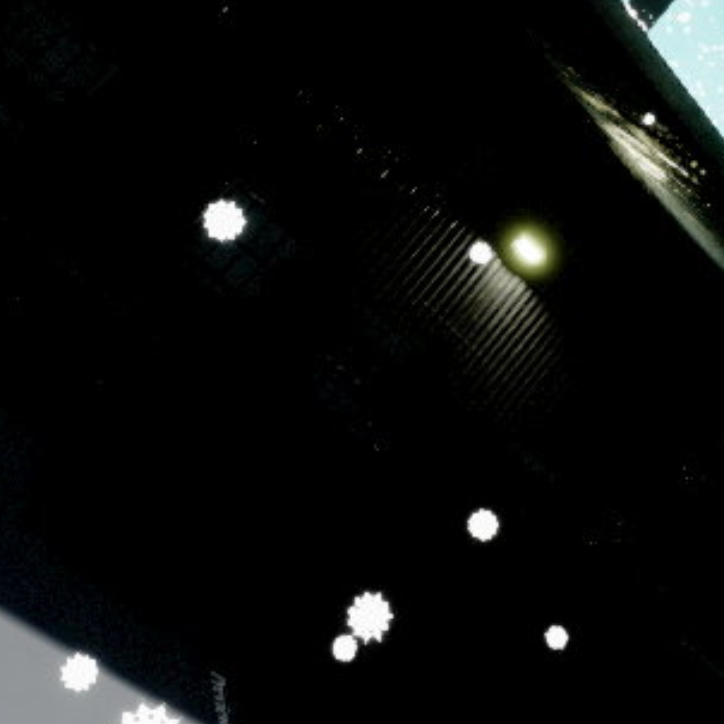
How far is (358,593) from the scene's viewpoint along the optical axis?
627 cm

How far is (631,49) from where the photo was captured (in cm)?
518

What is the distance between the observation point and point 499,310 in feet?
39.8

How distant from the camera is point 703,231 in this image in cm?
923

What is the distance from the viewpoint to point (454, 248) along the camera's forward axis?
1169 centimetres

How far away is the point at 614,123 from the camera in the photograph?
860 centimetres

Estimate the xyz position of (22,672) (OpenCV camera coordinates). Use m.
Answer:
(-1.78, 1.63, 4.52)

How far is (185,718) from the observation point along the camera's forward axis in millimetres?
5323

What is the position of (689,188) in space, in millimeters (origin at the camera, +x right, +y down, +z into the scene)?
(3322, -1782, 7253)

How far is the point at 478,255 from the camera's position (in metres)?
4.51

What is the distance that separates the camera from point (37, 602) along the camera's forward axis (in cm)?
521
